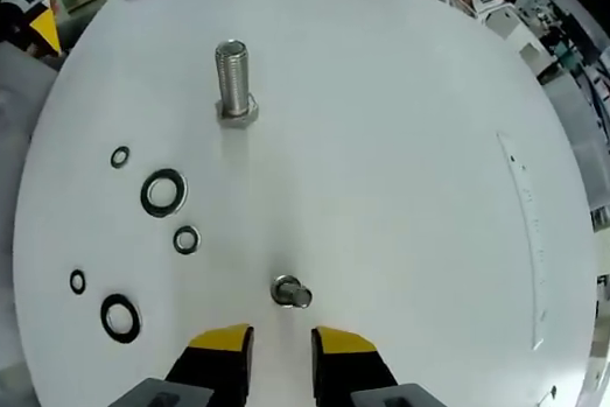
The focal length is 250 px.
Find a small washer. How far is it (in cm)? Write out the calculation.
Position in the image: (186, 230)
Opposite edges: (186, 225), (186, 254)
Span in the image = 254 - 225 = 29 px
True span ≈ 1.9 cm
Depth = focal length * true span / span in the image = 250 * 1.9 / 29 = 16.4 cm
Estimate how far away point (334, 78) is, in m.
0.192
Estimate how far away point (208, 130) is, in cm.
17.1
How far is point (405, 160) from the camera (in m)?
0.176
